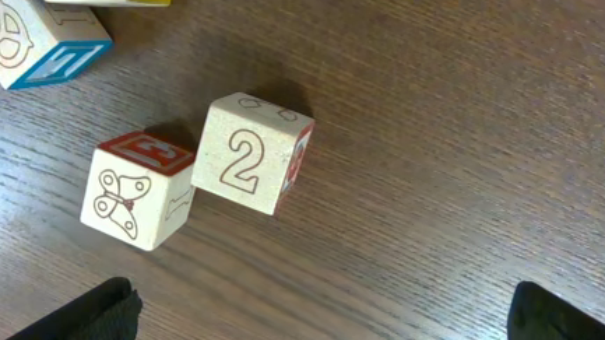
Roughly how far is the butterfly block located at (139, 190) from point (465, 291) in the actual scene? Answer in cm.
Looks like 12.8cm.

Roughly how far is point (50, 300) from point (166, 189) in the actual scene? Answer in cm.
Looks like 11.1cm.

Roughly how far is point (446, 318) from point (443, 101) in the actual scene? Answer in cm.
Looks like 8.7cm.

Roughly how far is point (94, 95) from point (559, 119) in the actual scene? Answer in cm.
Looks like 17.8cm.

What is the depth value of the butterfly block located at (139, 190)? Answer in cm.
It's about 15.9cm away.

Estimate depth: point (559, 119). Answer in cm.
Roughly 15.2cm.

